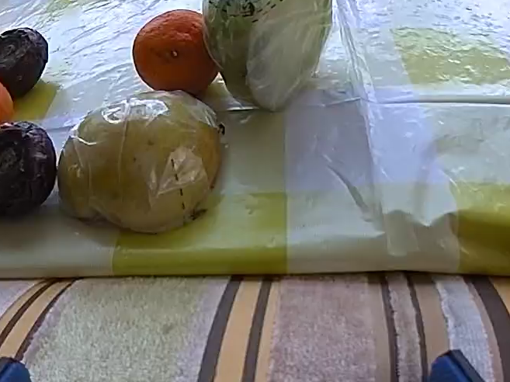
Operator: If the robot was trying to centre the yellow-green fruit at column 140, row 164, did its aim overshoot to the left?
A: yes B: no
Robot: B: no
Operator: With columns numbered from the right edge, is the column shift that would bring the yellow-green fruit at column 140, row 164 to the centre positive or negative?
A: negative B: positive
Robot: A: negative
